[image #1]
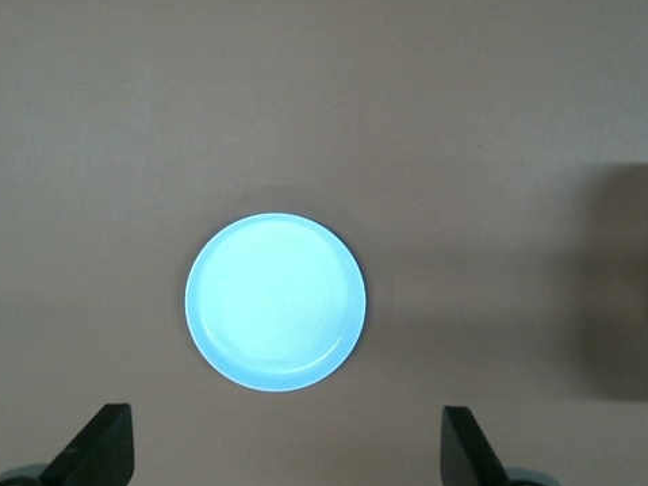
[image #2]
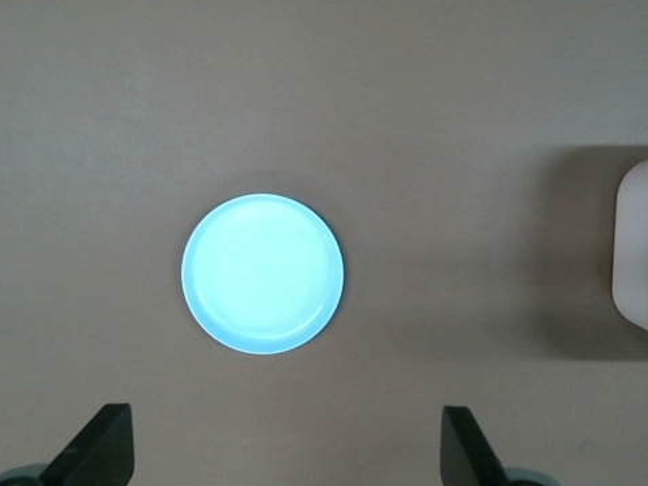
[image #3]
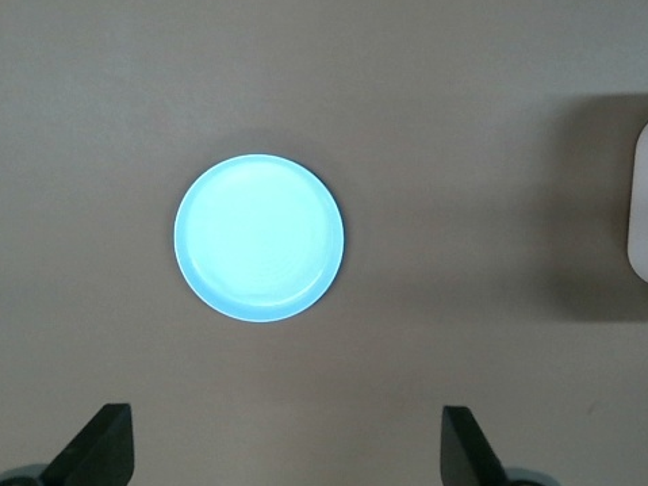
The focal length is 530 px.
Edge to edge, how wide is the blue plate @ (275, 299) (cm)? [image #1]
18.6
